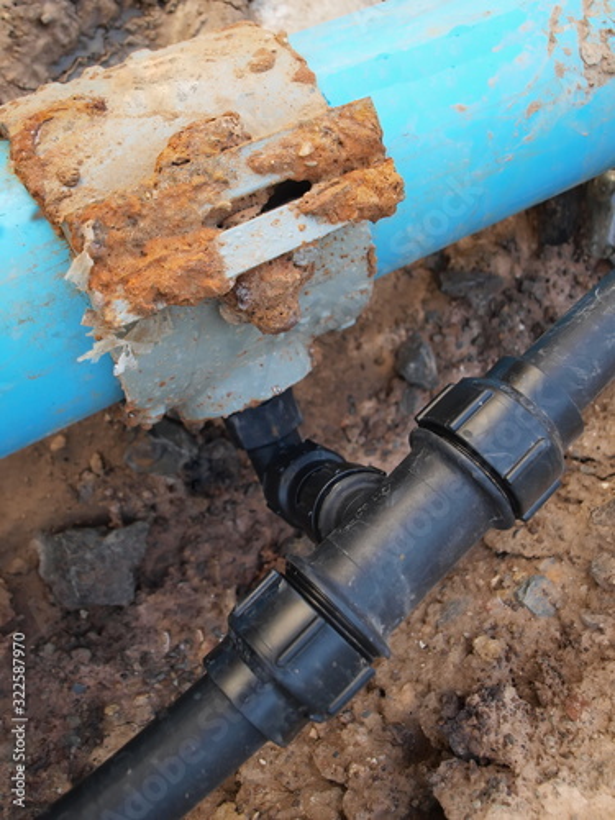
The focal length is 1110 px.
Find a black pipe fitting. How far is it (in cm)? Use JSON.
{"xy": [299, 468], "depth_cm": 74.6}
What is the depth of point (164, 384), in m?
0.660
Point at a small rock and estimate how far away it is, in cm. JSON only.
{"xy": [92, 564], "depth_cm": 80.1}
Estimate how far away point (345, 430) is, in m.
0.896
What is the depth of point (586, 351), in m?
0.683
